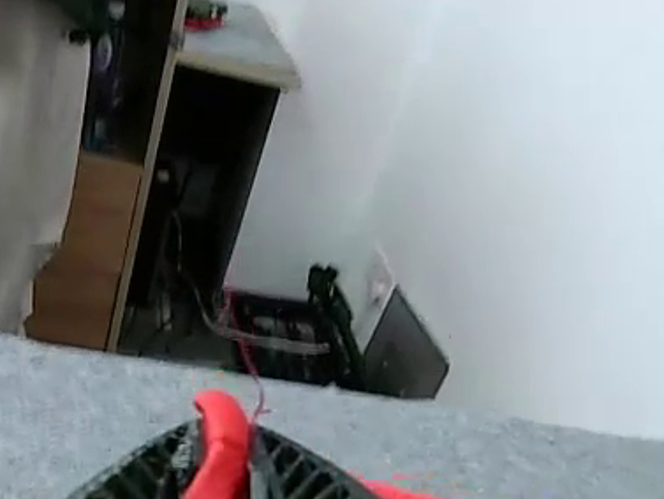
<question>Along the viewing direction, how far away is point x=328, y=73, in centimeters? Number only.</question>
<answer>152.3</answer>
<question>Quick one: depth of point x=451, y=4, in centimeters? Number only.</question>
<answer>137.4</answer>
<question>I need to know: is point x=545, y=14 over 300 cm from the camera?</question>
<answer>no</answer>
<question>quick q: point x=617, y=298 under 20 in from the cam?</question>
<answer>no</answer>
